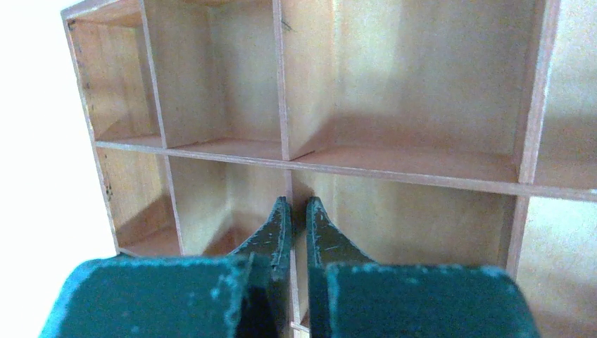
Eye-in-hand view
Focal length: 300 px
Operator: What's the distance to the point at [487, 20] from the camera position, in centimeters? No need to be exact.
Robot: 12 centimeters
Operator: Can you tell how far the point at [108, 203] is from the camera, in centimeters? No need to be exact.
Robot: 21 centimeters
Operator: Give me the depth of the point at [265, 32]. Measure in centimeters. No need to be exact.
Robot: 17 centimeters
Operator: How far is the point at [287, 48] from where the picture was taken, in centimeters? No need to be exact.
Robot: 13 centimeters
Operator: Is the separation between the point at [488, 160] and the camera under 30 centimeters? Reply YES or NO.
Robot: YES
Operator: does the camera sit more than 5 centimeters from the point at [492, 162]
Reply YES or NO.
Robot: YES
